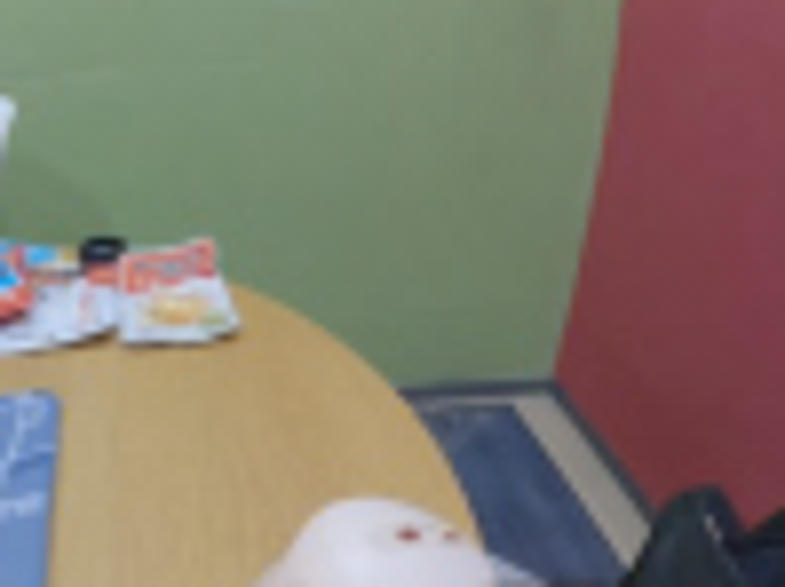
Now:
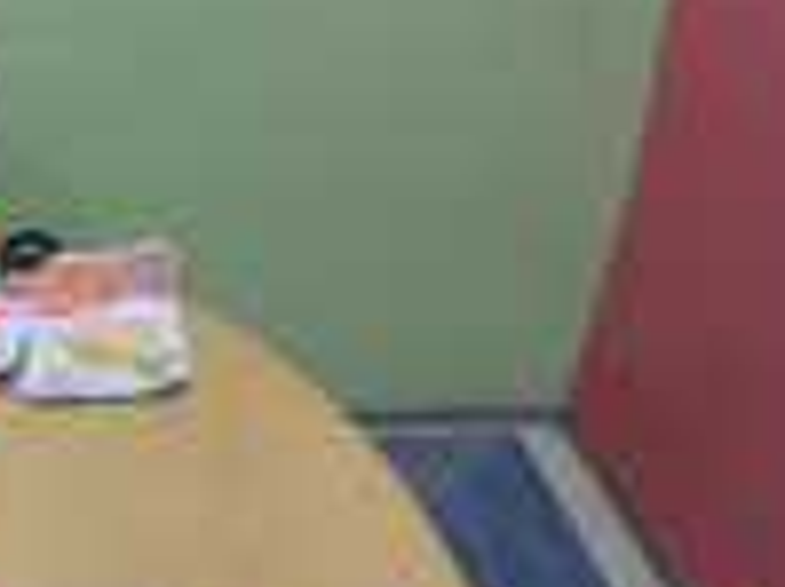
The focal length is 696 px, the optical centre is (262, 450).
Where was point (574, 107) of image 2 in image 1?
[542, 103]
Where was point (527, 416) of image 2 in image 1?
[520, 388]
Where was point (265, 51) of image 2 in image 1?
[262, 73]
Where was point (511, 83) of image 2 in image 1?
[482, 86]
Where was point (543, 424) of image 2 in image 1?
[535, 394]
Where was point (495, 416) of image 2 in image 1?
[491, 389]
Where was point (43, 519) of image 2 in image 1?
[155, 414]
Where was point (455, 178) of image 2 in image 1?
[438, 175]
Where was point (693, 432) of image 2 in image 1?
[669, 388]
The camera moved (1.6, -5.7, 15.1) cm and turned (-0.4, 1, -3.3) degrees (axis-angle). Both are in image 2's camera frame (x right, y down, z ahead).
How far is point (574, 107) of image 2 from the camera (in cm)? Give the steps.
Match in image 1: (542, 103)
Lens distortion: too large to triangulate
Estimated depth ≈ 113.1 cm
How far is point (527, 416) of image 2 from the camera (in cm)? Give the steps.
Match in image 1: (520, 388)
Lens distortion: too large to triangulate
Estimated depth ≈ 161.5 cm
